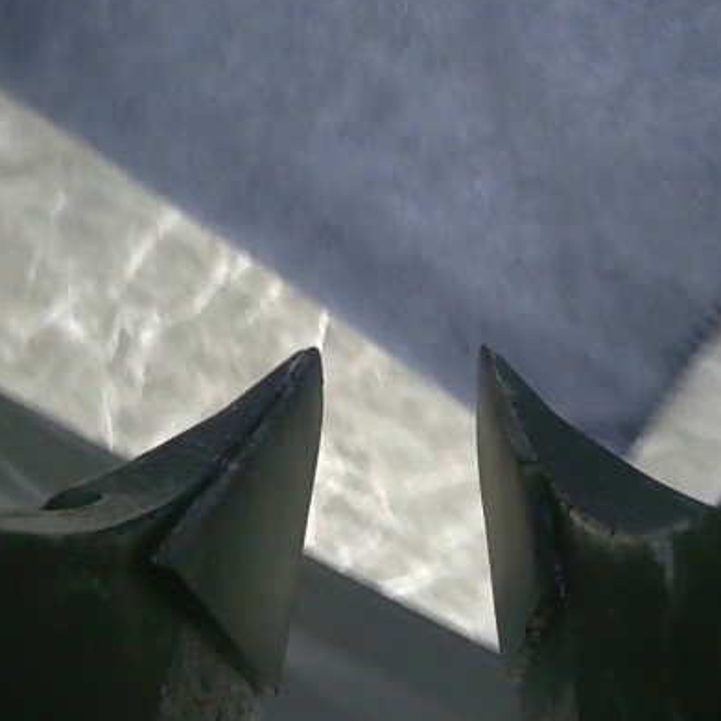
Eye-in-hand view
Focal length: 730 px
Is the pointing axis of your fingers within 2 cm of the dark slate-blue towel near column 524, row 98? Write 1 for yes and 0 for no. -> 0
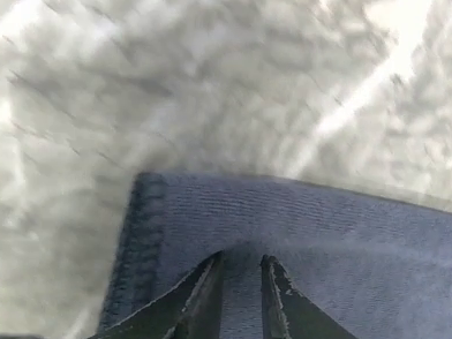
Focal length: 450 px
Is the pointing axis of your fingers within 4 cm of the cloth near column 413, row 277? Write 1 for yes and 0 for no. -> 0
